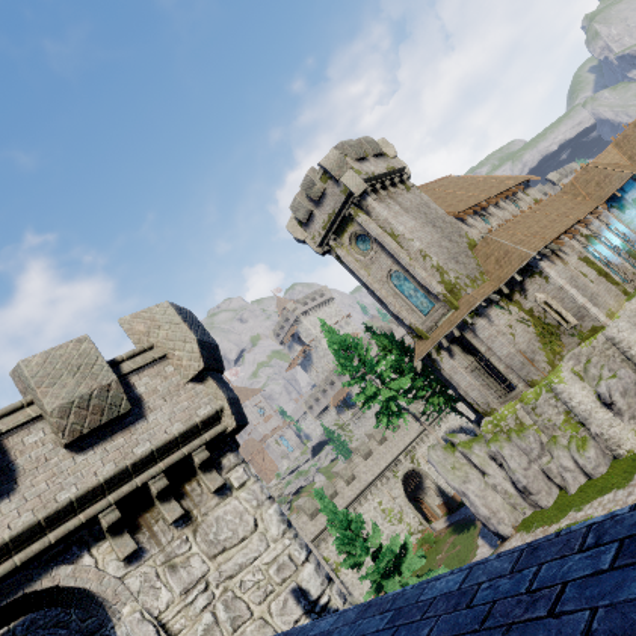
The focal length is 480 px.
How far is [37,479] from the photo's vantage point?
8.03 metres

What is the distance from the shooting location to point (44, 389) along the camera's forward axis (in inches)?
333

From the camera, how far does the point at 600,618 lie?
1.94 metres

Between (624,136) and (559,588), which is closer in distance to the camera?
(559,588)

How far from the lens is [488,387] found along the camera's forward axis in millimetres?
32897

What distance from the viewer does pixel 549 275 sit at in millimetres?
30719

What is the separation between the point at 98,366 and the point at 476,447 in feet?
97.0

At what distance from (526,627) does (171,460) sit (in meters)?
8.12

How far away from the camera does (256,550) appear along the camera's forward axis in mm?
9431

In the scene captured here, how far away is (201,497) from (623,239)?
132 ft

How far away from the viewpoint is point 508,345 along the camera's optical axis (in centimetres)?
3075

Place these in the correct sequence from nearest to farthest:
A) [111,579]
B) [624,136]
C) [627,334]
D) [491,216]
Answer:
[111,579]
[627,334]
[491,216]
[624,136]

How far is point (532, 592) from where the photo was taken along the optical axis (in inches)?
96.3

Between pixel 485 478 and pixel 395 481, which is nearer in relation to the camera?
pixel 485 478

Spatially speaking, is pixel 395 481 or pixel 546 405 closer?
pixel 546 405

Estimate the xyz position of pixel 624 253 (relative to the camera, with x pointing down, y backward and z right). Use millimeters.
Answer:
(-4870, -37201, 22125)

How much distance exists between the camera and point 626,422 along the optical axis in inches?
1073

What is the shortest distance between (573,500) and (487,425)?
677 centimetres

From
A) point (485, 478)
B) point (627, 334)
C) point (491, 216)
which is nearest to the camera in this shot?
point (627, 334)

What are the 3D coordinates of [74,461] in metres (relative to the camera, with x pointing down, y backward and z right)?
(2.56, -8.46, -4.40)

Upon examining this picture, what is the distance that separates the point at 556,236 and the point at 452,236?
649 centimetres

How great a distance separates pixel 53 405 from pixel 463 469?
3075 cm

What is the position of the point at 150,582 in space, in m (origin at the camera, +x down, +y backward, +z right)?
(4.55, -8.35, -2.93)
